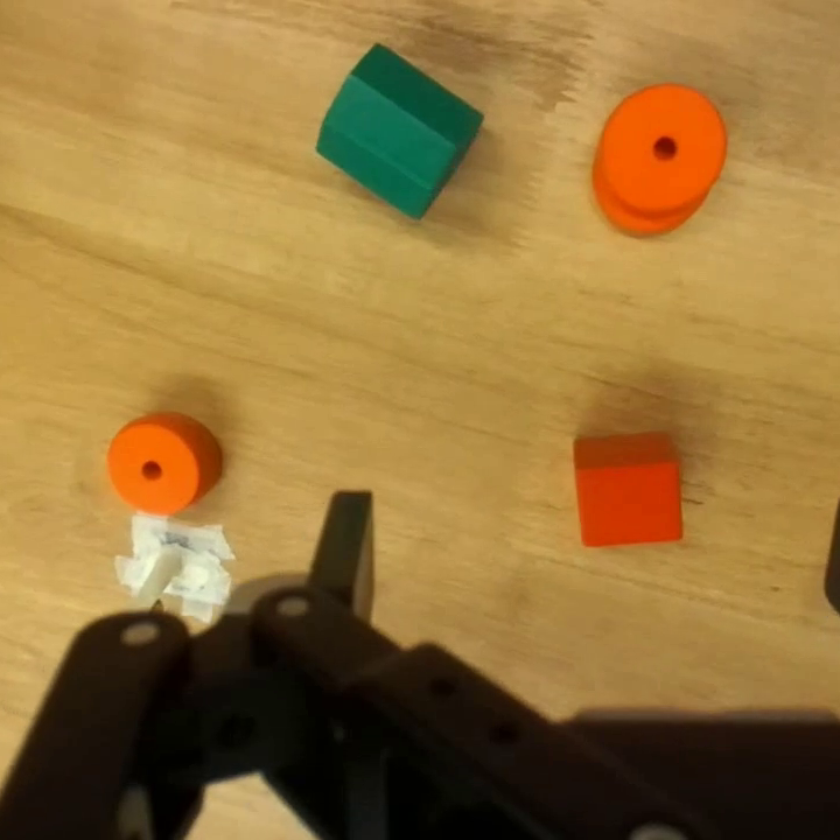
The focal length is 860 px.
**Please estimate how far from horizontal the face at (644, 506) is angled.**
1 degree.

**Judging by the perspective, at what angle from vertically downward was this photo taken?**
19 degrees.

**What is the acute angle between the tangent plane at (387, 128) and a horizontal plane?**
9 degrees.

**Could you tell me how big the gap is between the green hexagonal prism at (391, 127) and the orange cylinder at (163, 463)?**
109 millimetres.

